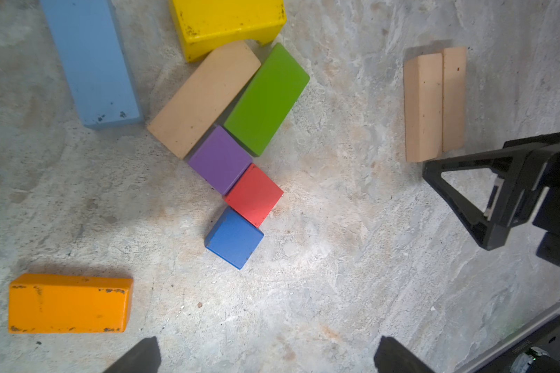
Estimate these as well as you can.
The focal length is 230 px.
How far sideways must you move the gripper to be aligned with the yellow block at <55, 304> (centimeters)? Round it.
Around 12 cm left.
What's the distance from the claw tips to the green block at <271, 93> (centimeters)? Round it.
Looks like 14 cm.
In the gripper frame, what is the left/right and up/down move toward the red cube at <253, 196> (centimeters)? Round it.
Move the gripper 1 cm left and 3 cm up.
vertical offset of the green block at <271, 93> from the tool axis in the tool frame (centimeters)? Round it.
Shift 9 cm up.
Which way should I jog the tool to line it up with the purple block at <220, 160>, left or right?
From what I can see, left.
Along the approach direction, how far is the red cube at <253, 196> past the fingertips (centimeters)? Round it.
I'd say 8 cm.
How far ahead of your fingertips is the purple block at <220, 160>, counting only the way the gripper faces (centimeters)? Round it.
9 cm more.
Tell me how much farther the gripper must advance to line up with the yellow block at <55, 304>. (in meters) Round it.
Approx. 0.04 m.
